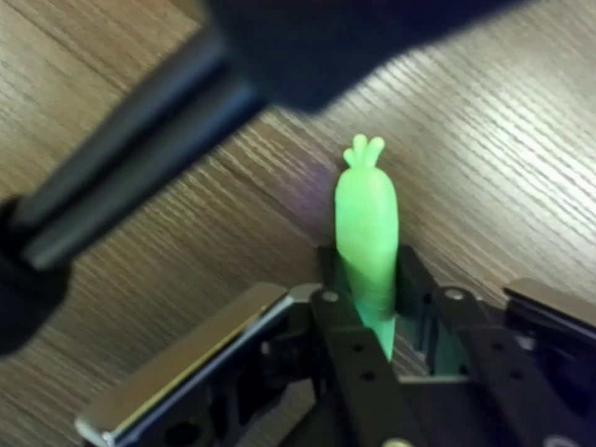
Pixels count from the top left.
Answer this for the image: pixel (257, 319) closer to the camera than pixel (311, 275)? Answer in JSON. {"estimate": true}
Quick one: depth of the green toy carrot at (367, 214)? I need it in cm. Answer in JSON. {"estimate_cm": 15.7}
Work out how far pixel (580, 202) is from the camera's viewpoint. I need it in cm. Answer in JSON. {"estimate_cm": 17.2}
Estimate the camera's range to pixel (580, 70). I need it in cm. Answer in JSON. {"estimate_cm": 16.6}
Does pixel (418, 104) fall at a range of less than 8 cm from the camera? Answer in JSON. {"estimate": false}
